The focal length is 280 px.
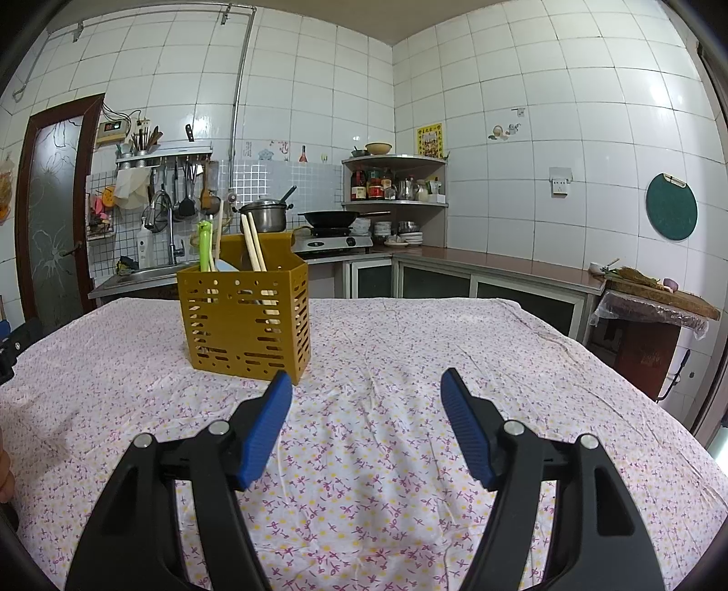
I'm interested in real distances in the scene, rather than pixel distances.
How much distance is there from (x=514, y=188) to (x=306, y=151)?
137.8cm

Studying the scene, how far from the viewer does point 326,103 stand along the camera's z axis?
1676 mm

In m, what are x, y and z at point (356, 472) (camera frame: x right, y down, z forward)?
(-0.007, 0.133, 0.186)

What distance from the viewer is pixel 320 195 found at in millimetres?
1844

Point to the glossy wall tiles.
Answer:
(660, 96)

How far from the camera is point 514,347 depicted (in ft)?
1.29

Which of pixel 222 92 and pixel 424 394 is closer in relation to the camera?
pixel 424 394

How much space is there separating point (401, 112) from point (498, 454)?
2.54 meters

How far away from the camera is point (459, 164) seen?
1.71 meters

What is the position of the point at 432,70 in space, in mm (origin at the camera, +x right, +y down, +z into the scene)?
(534, -1825, 1632)

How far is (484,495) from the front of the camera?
152 mm

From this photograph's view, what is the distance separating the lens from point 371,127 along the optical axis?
1.96m

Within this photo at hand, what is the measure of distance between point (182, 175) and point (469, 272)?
1.58 m

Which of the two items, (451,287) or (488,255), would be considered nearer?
(451,287)

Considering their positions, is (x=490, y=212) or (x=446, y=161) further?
(x=446, y=161)

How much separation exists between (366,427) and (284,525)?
0.406ft

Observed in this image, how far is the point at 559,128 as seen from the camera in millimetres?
1090

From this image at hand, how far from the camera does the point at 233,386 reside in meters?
0.29
